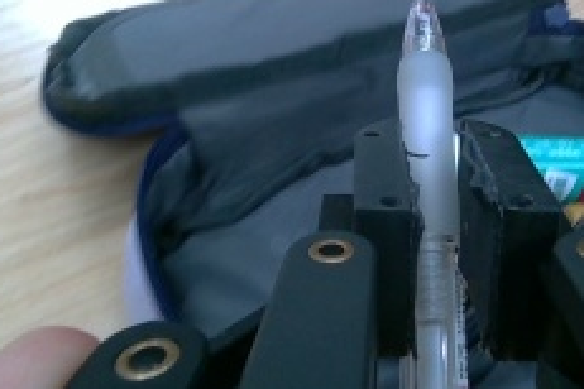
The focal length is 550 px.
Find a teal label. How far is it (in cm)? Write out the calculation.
Location: (575, 162)
Edge pixels: (567, 201), (570, 141)
Size in pixels = √((570 - 567)² + (201 - 141)²) = 60 px
Real size ≈ 2.2 cm
Distance from the camera = focal length × real size / size in pixels = 550 × 2.2 / 60 = 20.2 cm
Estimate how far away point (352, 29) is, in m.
0.20
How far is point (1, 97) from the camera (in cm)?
21.8
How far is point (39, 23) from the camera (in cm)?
24.8
